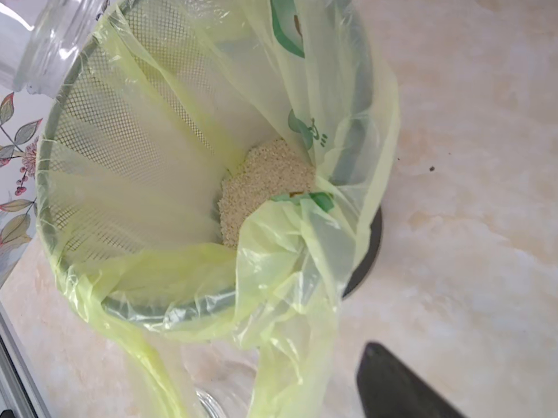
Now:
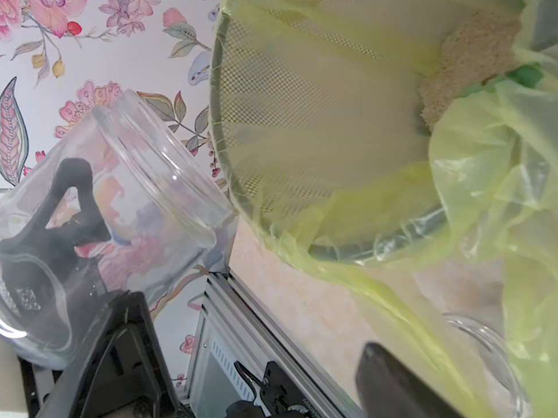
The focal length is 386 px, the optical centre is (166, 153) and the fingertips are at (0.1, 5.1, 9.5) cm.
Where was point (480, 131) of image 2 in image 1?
[281, 235]
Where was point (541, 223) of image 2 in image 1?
[296, 324]
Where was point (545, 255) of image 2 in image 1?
[294, 352]
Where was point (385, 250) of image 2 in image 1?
[174, 318]
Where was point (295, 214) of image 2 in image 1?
[97, 260]
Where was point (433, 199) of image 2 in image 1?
[228, 282]
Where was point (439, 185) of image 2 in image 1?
[239, 271]
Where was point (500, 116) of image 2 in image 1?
[298, 227]
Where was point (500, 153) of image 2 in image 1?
[289, 258]
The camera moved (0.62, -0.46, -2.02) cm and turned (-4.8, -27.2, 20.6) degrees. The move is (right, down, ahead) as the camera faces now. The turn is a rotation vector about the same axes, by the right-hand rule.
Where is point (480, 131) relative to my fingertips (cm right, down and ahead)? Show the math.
Match in image 1: (281, 235)
Lens distortion: small
With the camera's turn undone = (281, 235) rotated by (4.8, 27.2, -20.6) degrees = (555, 123)
Parallax in x = 555 - 480 = 75 px
Pixels from centre = 555 - 166 = 389 px
Depth = (focal length * move right - pixels from centre * move ahead) / parallax = (386 * 0.62 - 389 * (-2.02)) / 75 = (239.32 - (-785.78)) / 75 = 1025.1 / 75 = 13.7 cm
Right of the camera = (x - centre x) * depth / focal length = (480 - 166) * 13.7 / 386 = 11.1 cm
Down from the camera = (y - centre y) * depth / focal length = (131 - 153) * 13.7 / 386 = -0.8 cm
Offset = (right, down, depth) - fingertips = (11.1, -0.8, 13.7) - (0.1, 5.1, 9.5) = (11.0, -5.9, 4.2) cm
Would the fingertips close on that exact spot? no
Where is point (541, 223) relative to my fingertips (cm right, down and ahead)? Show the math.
Match in image 1: (296, 324)
Lens distortion: small
With the camera's turn undone = (296, 324) rotated by (4.8, 27.2, -20.6) degrees = (626, 229)
Parallax in x = 626 - 541 = 85 px
Pixels from centre = 626 - 166 = 460 px
Depth = (focal length * move right - pixels from centre * move ahead) / parallax = (386 * 0.62 - 460 * (-2.02)) / 85 = (239.32 - (-929.2)) / 85 = 1168.52 / 85 = 13.7 cm
Right of the camera = (x - centre x) * depth / focal length = (541 - 166) * 13.7 / 386 = 13.3 cm
Down from the camera = (y - centre y) * depth / focal length = (223 - 153) * 13.7 / 386 = 2.5 cm
Offset = (right, down, depth) - fingertips = (13.3, 2.5, 13.7) - (0.1, 5.1, 9.5) = (13.2, -2.6, 4.2) cm
Would the fingertips close on that exact spot? no
